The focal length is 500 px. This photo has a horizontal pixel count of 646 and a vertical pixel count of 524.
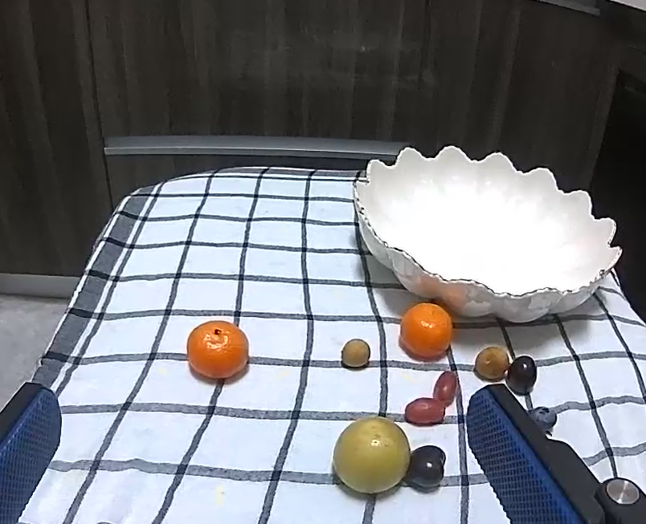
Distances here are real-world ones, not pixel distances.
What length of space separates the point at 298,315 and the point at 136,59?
0.613 meters

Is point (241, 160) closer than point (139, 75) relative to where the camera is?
No

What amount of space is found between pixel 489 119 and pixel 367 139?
24.3 centimetres

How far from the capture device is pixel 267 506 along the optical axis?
0.277 metres

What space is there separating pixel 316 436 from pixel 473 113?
73.5 centimetres

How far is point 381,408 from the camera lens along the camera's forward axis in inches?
13.93

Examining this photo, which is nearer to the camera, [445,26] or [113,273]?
[113,273]

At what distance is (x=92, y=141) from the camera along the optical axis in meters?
0.859

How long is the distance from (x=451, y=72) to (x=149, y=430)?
0.773 meters

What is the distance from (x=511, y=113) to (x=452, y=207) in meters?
0.416

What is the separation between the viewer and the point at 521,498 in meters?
0.082

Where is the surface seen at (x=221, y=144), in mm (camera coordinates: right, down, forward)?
(-185, -219, 881)

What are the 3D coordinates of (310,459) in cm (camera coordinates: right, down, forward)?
(-0.6, 13.1, 31.1)

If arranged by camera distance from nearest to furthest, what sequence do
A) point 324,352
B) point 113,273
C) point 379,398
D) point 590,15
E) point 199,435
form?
point 199,435 → point 379,398 → point 324,352 → point 113,273 → point 590,15

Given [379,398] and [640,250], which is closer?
[379,398]

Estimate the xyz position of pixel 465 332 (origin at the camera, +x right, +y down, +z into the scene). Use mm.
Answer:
(128, 63, 427)

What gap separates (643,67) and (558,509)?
91.5 cm

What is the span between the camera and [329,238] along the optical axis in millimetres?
536

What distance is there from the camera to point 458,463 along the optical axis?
313 millimetres

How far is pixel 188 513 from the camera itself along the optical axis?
266 millimetres

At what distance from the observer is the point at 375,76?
82.8 centimetres

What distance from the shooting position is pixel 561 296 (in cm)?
37.4

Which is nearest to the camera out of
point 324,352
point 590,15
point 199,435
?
point 199,435
